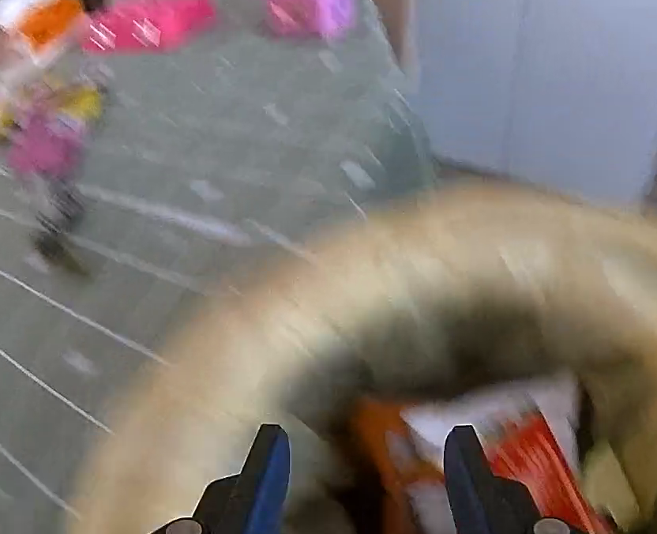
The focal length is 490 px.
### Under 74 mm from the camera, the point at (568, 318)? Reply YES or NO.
NO

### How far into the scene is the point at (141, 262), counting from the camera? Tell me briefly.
Maybe 309 mm.

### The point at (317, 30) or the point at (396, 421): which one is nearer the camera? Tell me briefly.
The point at (396, 421), I think.

